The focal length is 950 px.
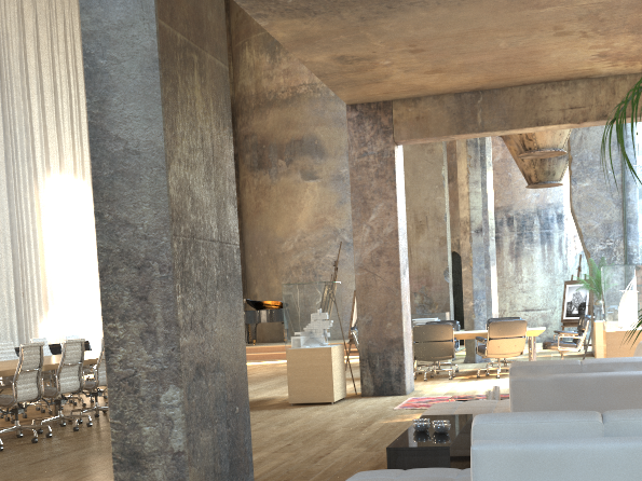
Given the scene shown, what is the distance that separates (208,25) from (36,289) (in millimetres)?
14835

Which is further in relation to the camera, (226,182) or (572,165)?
(572,165)

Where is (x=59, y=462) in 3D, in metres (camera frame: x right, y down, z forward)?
(-2.27, 1.92, 8.05)

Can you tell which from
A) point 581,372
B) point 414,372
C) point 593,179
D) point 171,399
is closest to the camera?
point 171,399

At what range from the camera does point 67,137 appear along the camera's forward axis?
854 inches

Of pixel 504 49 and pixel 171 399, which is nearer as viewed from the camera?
pixel 171 399

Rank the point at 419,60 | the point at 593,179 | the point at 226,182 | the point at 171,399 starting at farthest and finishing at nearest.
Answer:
the point at 593,179, the point at 419,60, the point at 226,182, the point at 171,399

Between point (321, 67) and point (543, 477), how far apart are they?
7.77 meters

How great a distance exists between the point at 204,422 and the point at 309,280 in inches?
842

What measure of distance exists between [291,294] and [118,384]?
34.2 meters

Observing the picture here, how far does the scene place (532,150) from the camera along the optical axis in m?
16.6

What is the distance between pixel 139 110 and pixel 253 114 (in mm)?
22905

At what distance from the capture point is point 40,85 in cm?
2082

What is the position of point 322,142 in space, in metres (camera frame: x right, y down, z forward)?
(0.03, -2.64, 26.89)

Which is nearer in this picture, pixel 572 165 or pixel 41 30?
pixel 572 165

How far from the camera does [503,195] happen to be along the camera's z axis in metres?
25.6

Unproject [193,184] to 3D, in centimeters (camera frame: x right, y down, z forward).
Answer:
(-72, -31, 548)

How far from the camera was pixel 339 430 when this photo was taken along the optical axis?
360 inches

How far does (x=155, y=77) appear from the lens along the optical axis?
5.17m

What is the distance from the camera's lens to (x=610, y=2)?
9.13m

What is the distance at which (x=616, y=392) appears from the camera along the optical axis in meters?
6.71

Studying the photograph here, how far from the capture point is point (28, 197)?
19.7 m

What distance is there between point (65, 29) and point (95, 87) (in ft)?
58.6
